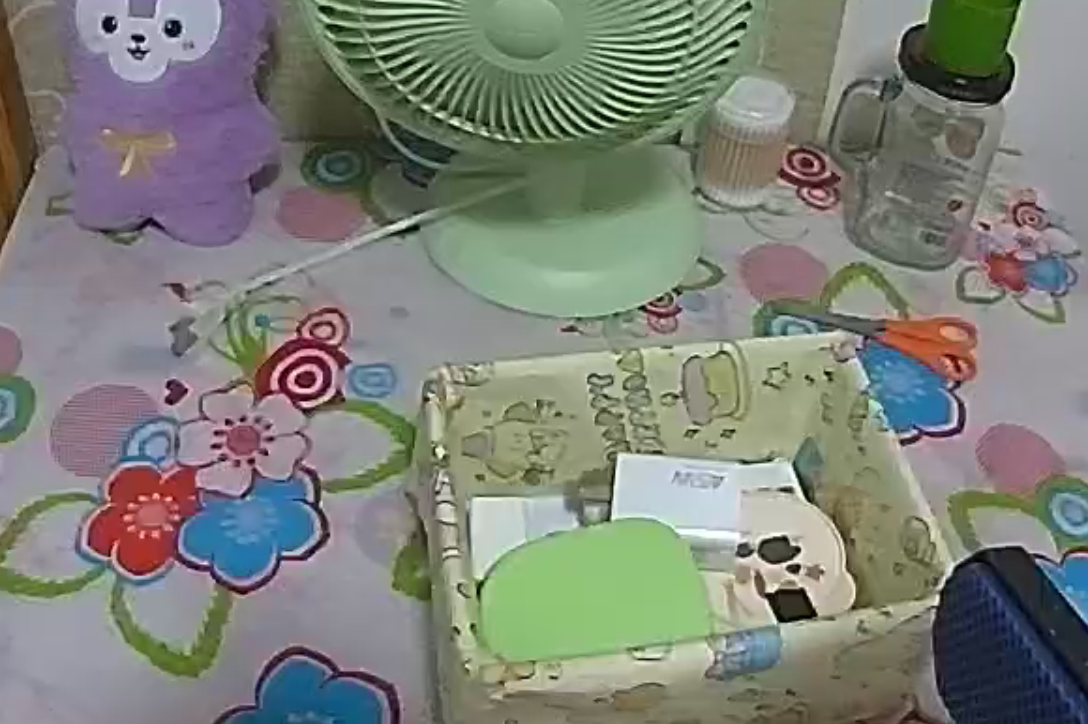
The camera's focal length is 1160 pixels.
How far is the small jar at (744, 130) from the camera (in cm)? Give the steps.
Physical size ≈ 9.0 cm
Opposite edges: (725, 207), (759, 74)
Size in pixels = √((759 - 725)² + (207 - 74)²) = 137 px
Depth = focal length · physical size / size in pixels = 1160 · 9.0 / 137 = 76.2 cm
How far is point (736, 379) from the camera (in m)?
0.509
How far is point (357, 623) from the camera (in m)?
0.496
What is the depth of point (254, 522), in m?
0.538
